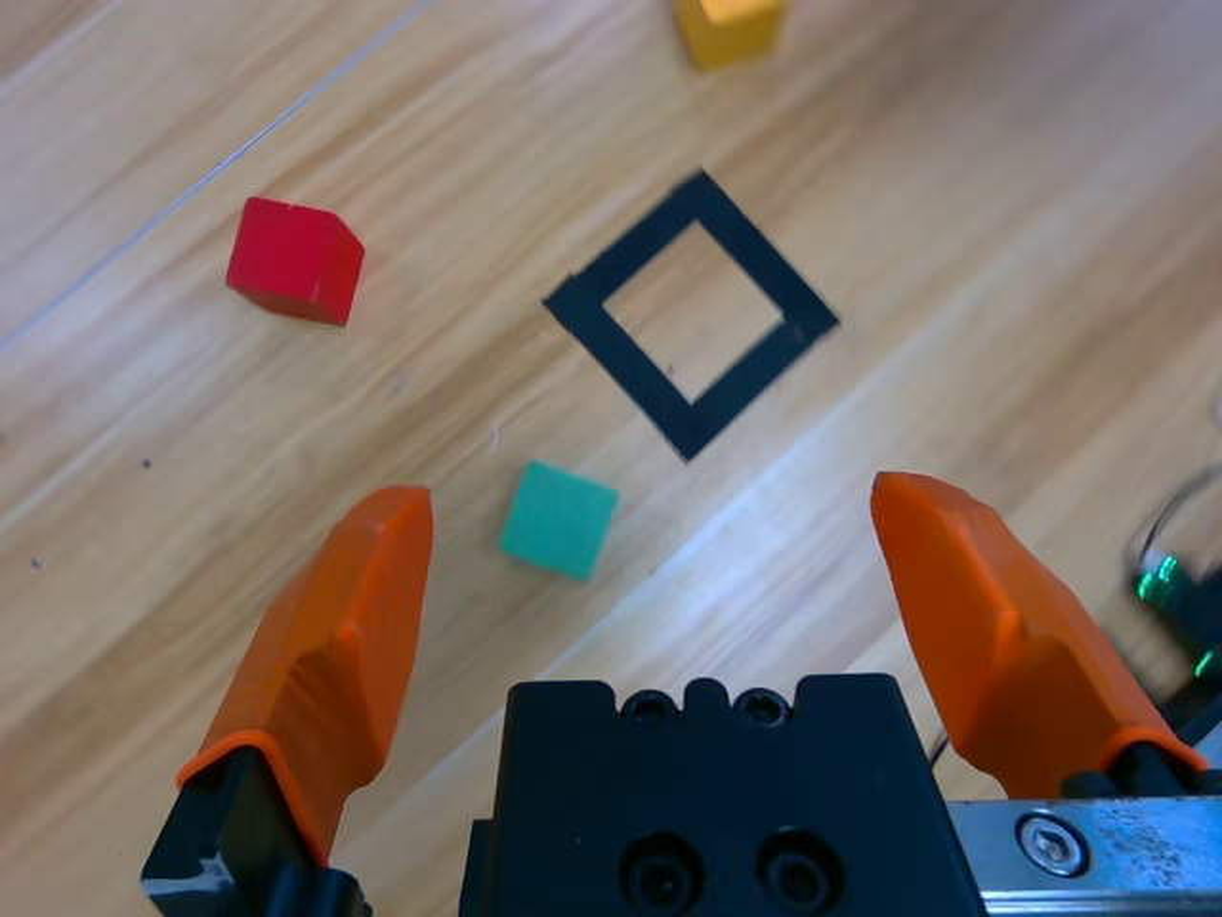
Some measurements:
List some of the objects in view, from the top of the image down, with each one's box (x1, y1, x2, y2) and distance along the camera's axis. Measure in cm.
black square tape outline: [544, 170, 838, 460]; 35.7 cm
red cube: [225, 197, 365, 327]; 31.6 cm
green cube: [500, 462, 619, 581]; 30.7 cm

